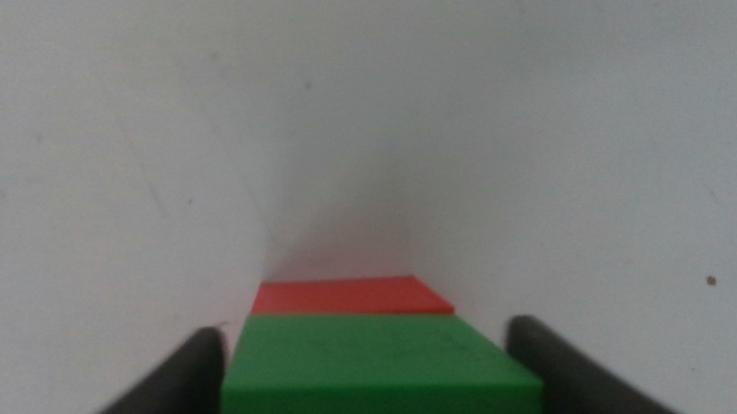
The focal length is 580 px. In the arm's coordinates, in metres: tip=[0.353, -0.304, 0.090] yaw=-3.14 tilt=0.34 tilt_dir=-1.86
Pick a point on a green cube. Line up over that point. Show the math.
Green cube: at (374, 378)
Where the gripper would land: (372, 358)
Offset right in the image ~ -0.003 m
Offset up in the image ~ 0.003 m
Image right, in the arm's axes = (cos(yaw), sin(yaw)) = (cos(-3.14), sin(-3.14)) = (-1.000, -0.002)
Image up, in the arm's axes = (-sin(yaw), cos(yaw)) = (0.002, -1.000)
Move = offset right * image right + offset up * image up = -0.003 * (-1.000, -0.002) + 0.003 * (0.002, -1.000) = (0.003, -0.003) m
Goal = tip + move = (0.353, -0.304) + (0.003, -0.003) = (0.356, -0.307) m
Distance to move = sqrt(0.003**2 + (-0.003)**2) = 0.004 m
Lined up before the move (within 0.02 m)? 0.004 < 0.02, so yes
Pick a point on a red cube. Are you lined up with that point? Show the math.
Red cube: at (348, 296)
Where the gripper would land: (372, 358)
Offset right in the image ~ 0.000 m
Offset up in the image ~ 0.003 m
Image right, in the arm's axes = (cos(yaw), sin(yaw)) = (cos(-3.14), sin(-3.14)) = (-1.000, -0.002)
Image up, in the arm's axes = (-sin(yaw), cos(yaw)) = (0.002, -1.000)
Move = offset right * image right + offset up * image up = 0.000 * (-1.000, -0.002) + 0.003 * (0.002, -1.000) = (0.000, -0.003) m
Goal = tip + move = (0.353, -0.304) + (0.000, -0.003) = (0.353, -0.307) m
Distance to move = sqrt(0.000**2 + (-0.003)**2) = 0.003 m
Lined up (within 0.02 m)? 0.003 < 0.02, so yes
